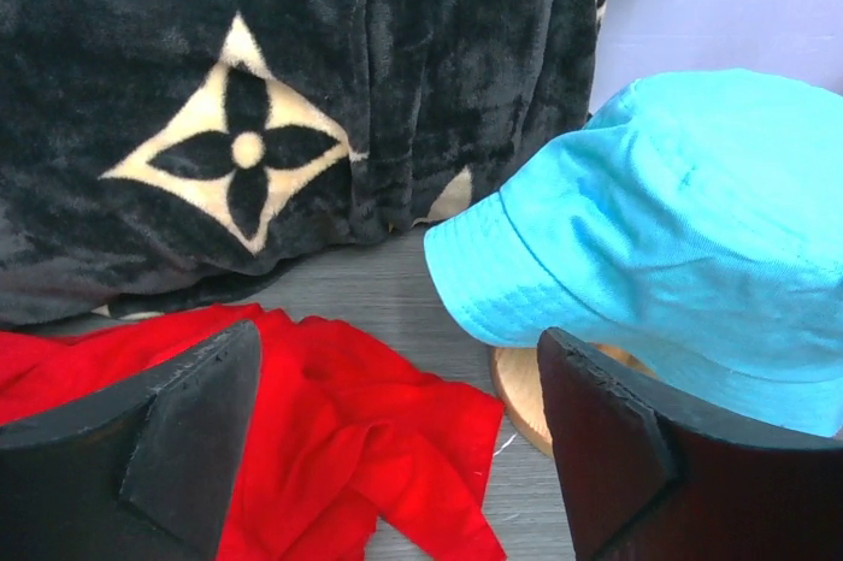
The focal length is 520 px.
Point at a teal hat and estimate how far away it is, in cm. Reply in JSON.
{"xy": [696, 235], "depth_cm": 19.0}
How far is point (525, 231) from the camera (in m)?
0.242
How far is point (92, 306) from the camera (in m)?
0.372
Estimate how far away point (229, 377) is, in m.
0.121
